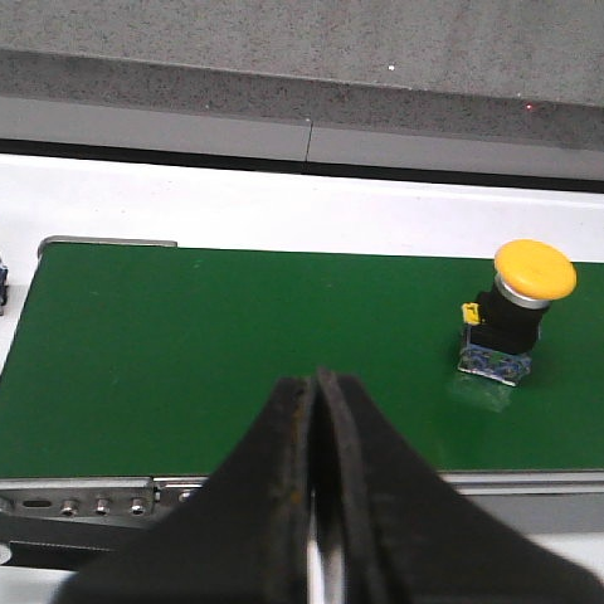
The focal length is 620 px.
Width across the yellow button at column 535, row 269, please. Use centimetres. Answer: approximately 3.9 cm
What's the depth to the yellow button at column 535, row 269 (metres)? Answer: approximately 0.297 m
